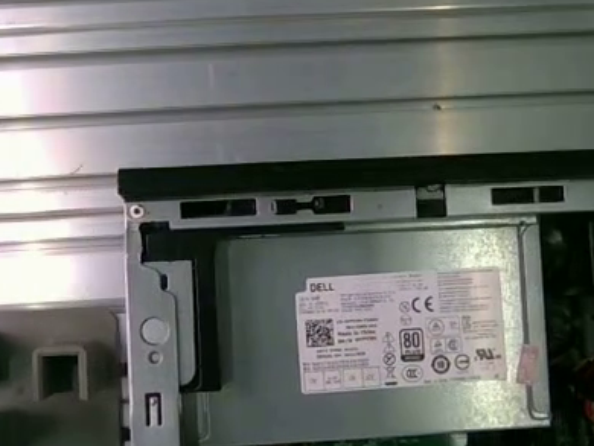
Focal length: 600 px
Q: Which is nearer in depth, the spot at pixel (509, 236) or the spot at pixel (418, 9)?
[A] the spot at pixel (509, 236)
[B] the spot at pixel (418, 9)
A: [A] the spot at pixel (509, 236)
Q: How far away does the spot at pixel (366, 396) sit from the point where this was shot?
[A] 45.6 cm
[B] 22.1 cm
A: [B] 22.1 cm
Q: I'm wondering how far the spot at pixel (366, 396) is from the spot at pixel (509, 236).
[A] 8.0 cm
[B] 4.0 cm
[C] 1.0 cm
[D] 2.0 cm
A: [A] 8.0 cm
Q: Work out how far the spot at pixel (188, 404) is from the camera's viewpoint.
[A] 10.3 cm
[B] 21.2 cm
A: [B] 21.2 cm
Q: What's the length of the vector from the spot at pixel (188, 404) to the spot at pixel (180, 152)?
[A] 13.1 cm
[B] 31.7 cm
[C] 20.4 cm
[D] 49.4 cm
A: [C] 20.4 cm
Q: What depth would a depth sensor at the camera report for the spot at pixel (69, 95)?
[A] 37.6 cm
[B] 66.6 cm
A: [A] 37.6 cm
